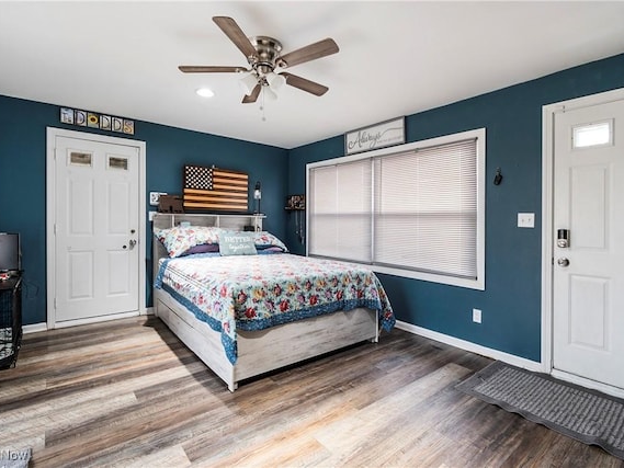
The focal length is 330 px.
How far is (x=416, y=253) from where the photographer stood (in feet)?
11.9

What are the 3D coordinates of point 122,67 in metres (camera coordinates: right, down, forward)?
(-1.48, -1.30, 2.60)

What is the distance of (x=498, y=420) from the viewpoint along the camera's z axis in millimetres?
2029

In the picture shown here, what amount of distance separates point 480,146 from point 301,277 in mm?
2043

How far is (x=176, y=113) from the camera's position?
3.71 meters

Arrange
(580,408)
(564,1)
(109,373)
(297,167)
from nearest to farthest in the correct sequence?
(564,1) < (580,408) < (109,373) < (297,167)

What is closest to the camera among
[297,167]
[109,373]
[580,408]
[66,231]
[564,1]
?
[564,1]

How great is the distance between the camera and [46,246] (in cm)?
354

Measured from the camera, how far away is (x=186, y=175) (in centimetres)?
434

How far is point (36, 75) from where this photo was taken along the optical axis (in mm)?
2791

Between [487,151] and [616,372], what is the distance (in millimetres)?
1942

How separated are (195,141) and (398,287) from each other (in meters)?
3.23

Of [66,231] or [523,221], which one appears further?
[66,231]

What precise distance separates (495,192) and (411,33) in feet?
5.25

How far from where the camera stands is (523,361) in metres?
2.75

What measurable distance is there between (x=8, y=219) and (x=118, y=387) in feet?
7.44

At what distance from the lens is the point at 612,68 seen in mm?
2323

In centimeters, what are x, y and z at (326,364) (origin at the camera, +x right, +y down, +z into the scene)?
(12, 110, 279)

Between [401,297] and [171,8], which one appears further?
[401,297]

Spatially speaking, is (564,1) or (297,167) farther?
(297,167)

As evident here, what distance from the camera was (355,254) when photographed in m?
4.34

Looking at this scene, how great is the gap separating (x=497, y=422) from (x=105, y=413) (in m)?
2.42

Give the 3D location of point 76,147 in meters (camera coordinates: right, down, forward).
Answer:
(-2.60, -0.96, 3.69)
